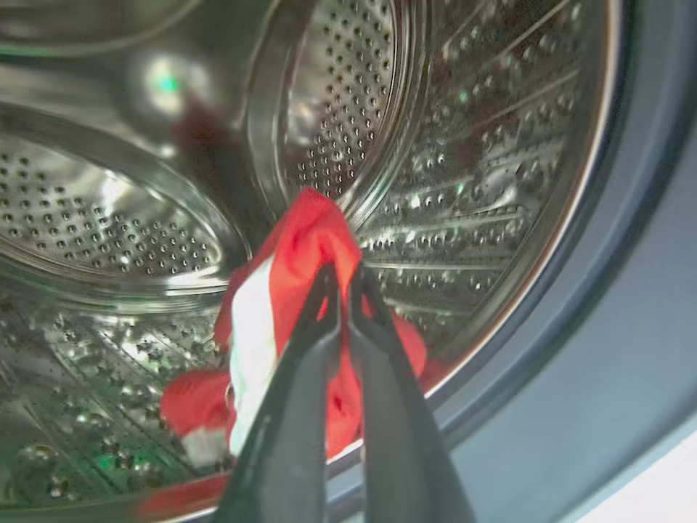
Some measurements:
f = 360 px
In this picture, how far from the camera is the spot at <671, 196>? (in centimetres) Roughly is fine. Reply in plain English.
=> The camera is separated from the spot at <671, 196> by 13 centimetres.
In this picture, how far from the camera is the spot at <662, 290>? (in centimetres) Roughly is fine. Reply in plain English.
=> The camera is separated from the spot at <662, 290> by 14 centimetres.
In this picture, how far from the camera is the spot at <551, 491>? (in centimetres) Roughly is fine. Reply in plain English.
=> The camera is separated from the spot at <551, 491> by 17 centimetres.
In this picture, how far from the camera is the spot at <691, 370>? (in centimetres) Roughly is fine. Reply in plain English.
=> The camera is separated from the spot at <691, 370> by 14 centimetres.
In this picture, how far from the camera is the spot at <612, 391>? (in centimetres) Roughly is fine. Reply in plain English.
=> The camera is separated from the spot at <612, 391> by 16 centimetres.
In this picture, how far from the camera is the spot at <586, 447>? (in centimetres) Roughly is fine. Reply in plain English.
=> The camera is separated from the spot at <586, 447> by 17 centimetres.
